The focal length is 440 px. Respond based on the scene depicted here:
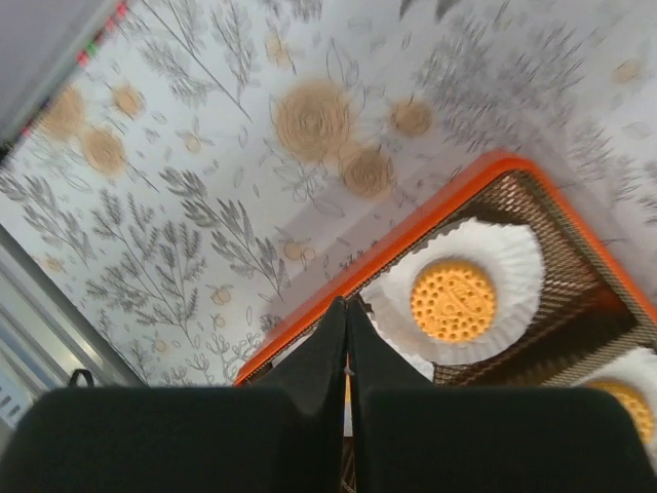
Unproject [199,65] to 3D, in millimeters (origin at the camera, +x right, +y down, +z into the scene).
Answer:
(-75, -106, 262)

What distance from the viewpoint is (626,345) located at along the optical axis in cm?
19.8

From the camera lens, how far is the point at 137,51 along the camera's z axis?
270mm

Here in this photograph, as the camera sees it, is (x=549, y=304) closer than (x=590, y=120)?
No

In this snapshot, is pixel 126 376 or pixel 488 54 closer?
pixel 488 54

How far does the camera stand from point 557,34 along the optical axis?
210mm

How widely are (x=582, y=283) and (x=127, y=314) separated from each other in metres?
0.299

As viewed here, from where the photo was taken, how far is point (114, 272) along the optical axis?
1.046ft

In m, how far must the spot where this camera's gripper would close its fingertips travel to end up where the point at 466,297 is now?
0.117

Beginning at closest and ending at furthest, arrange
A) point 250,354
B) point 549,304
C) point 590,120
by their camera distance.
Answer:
point 590,120 < point 549,304 < point 250,354

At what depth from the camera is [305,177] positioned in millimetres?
264

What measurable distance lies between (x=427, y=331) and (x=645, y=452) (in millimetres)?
230

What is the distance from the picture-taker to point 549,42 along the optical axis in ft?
0.695

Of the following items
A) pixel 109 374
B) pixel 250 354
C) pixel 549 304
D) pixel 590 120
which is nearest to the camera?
pixel 590 120

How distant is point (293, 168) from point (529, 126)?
133 millimetres

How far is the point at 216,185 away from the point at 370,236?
102mm

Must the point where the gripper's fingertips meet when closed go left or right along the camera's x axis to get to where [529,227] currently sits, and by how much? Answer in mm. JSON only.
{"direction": "right", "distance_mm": 99}

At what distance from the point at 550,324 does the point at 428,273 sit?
0.074m

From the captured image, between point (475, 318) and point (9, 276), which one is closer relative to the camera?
point (475, 318)

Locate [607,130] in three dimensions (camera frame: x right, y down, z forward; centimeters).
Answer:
(14.2, -5.9, 21.5)

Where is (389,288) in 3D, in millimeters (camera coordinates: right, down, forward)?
(36, 25, 260)

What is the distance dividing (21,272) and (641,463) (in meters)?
0.396

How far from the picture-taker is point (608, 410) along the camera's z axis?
3.2 cm

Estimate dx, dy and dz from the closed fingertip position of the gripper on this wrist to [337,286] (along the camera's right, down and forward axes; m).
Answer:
(-0.001, 0.004, 0.122)

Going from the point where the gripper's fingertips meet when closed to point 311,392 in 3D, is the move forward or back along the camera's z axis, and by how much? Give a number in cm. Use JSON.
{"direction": "back", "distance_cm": 7.4}

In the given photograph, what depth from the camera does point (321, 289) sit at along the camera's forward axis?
11.02 inches

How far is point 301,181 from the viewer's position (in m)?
0.266
